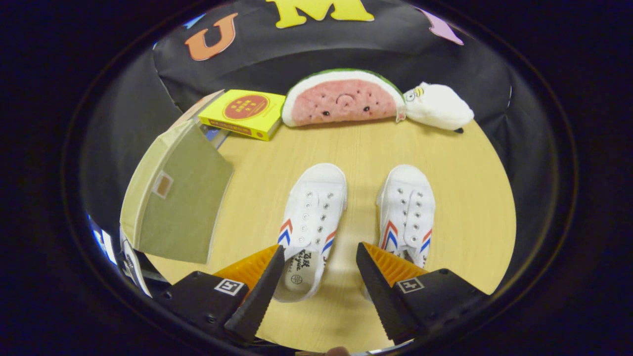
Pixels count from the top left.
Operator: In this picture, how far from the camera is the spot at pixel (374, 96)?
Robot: 11.0 in
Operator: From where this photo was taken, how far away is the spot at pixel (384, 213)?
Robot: 7.7 in
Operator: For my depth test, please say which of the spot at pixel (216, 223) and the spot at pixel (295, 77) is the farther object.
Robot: The spot at pixel (295, 77)
